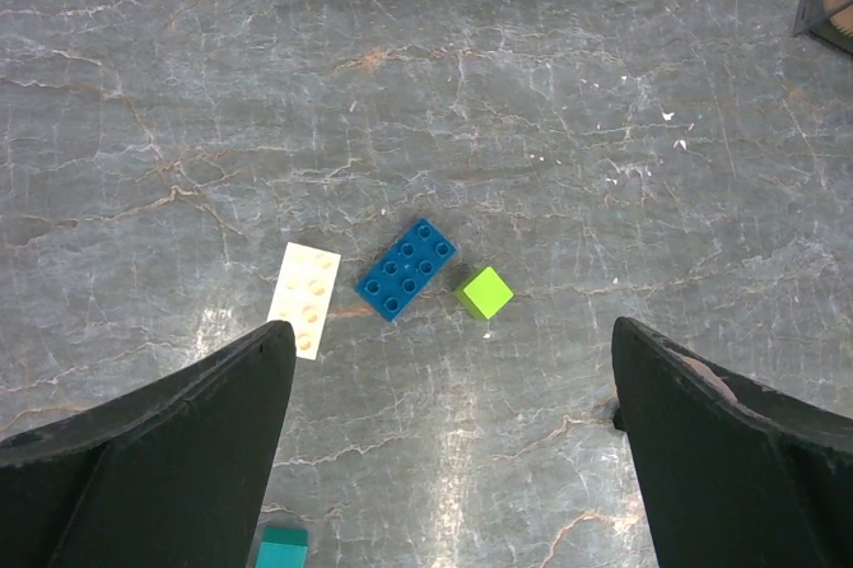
Input: Would advancing the gripper 2 inches along its pointing direction carry the fingertips beyond the point level with the blue block near x=399, y=278? Return a boolean.
Output: false
Input: right or left: which way should the blue block near x=399, y=278 be moved, in this photo, to come into line with the gripper?
Output: right
Input: Straight-line check: does the lime-green studded toy brick near x=484, y=293 lie more than 4 inches from the fingertips? Return a boolean.
Output: true
